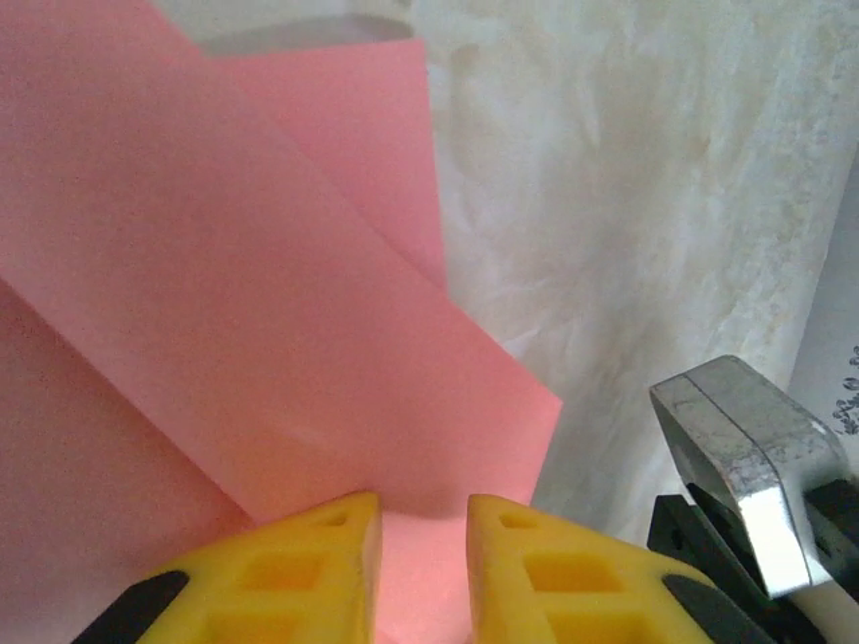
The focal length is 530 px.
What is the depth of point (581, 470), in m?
0.18
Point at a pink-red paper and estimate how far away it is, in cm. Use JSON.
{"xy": [175, 235], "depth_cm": 6.4}
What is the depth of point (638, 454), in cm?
22.3
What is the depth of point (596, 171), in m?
0.14
